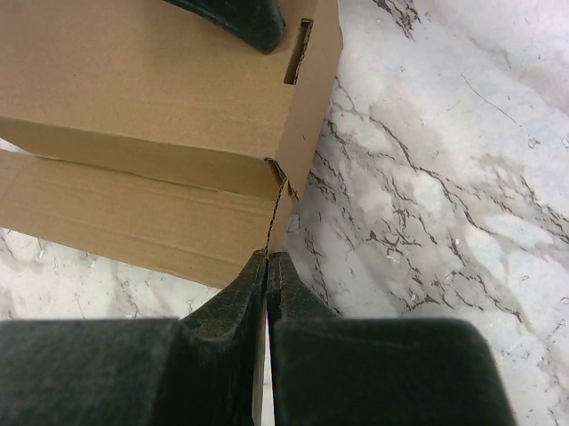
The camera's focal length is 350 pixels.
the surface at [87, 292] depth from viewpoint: 22.9 centimeters.
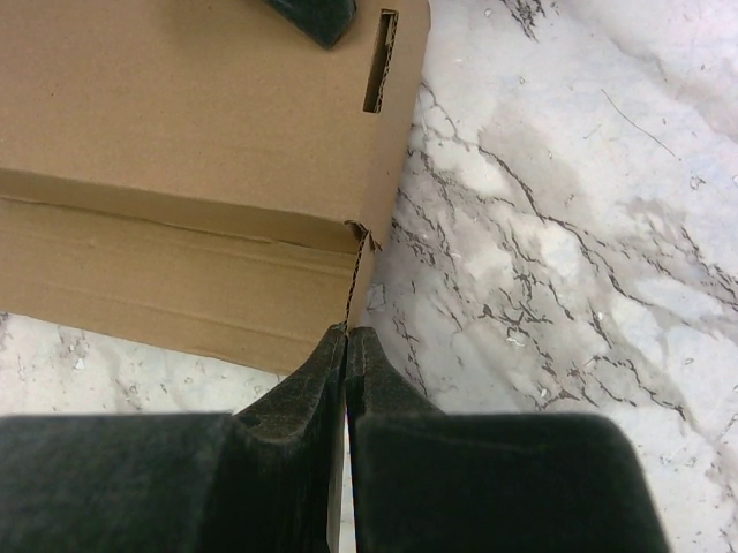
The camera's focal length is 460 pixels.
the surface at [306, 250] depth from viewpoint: 16.8 centimeters.
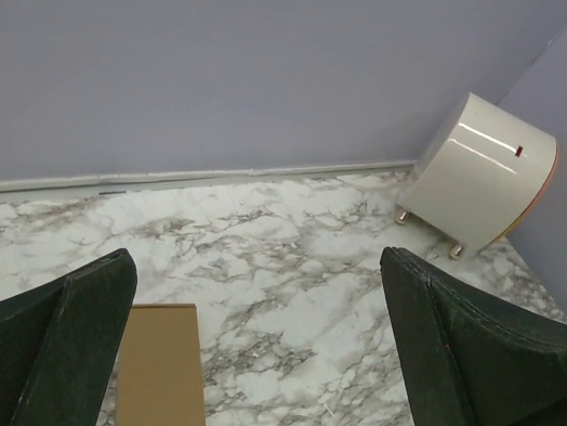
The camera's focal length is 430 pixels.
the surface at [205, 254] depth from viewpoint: 65.4 centimeters.
